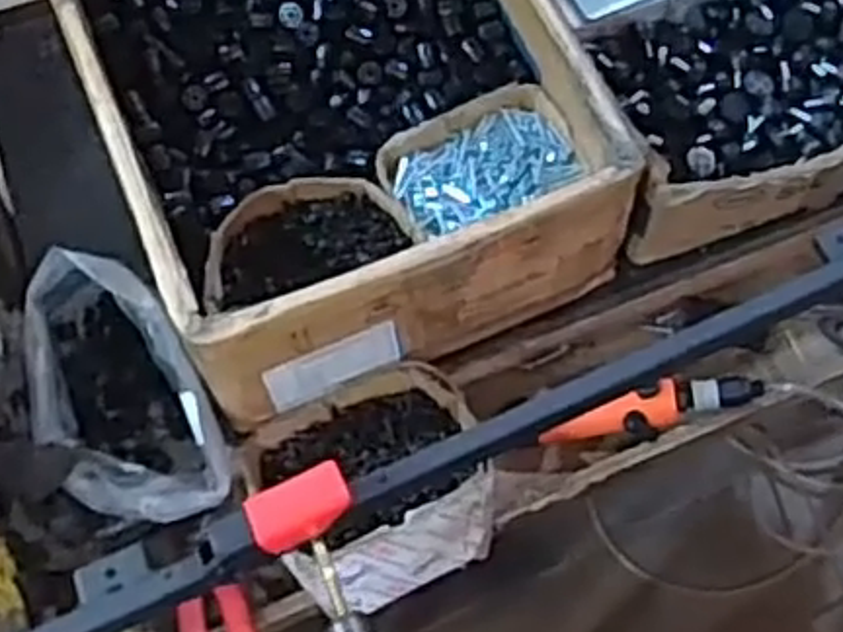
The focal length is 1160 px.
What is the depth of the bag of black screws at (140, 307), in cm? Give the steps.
Edge pixels: (52, 248), (168, 524)
Physical span ≈ 22.5 cm
Apparent span = sqrt((168 - 52)^2 + (524 - 248)^2) = 299 px
Distance = focal length * physical span / apparent span = 1160 * 22.5 / 299 = 87.3 cm
